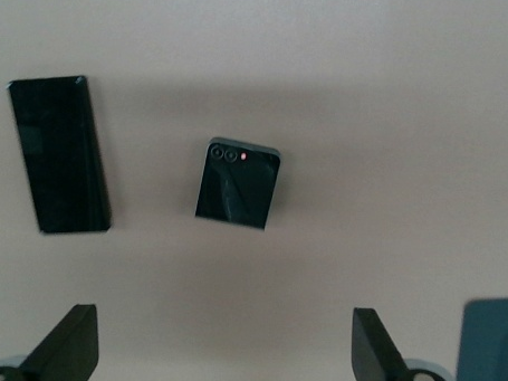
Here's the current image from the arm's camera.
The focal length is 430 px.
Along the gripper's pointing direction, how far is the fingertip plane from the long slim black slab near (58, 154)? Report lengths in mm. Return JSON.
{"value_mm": 252}
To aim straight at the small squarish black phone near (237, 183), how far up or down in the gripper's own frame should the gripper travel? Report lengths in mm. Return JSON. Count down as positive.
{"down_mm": -10}
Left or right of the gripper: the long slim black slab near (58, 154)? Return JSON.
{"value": "left"}
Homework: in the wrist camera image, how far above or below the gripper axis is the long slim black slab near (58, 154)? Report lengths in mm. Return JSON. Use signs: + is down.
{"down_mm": -39}
